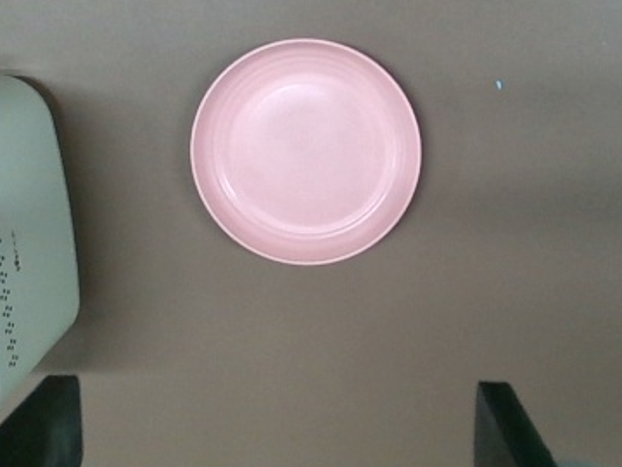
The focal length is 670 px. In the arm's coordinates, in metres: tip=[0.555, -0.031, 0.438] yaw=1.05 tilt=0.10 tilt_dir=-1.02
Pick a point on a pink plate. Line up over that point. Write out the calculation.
Pink plate: at (304, 149)
Spot straight below the gripper: (333, 149)
Gap right in the image ≈ -0.024 m
Gap up in the image ≈ 0.000 m
Image right, in the arm's axes = (cos(yaw), sin(yaw)) = (cos(1.05), sin(1.05)) = (0.498, 0.867)
Image up, in the arm's axes = (-sin(yaw), cos(yaw)) = (-0.867, 0.498)
Move = gap right · image right + gap up · image up = -0.024 · (0.498, 0.867) + 0.000 · (-0.867, 0.498) = (-0.012, -0.021) m
Goal = tip + move = (0.555, -0.031) + (-0.012, -0.021) = (0.543, -0.052) m
Distance to move = √((-0.012)² + (-0.021)²) = 0.024 m
Lined up before moving (within 0.02 m)? 0.024 ≥ 0.02, so no
